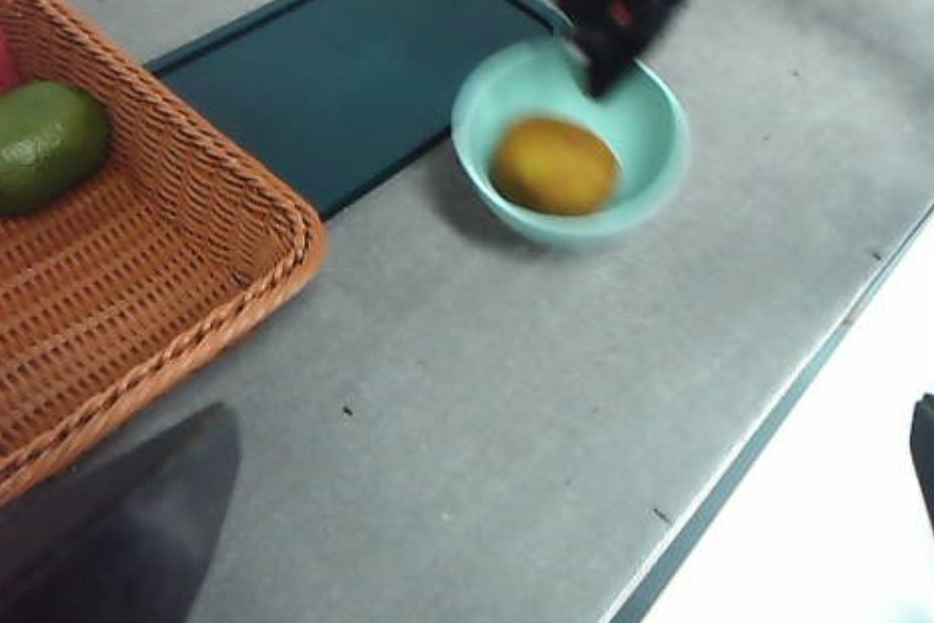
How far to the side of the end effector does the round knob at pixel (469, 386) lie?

I don't see a round knob.

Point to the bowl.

(654, 135)

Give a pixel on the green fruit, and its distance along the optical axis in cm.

(23, 145), 45 centimetres

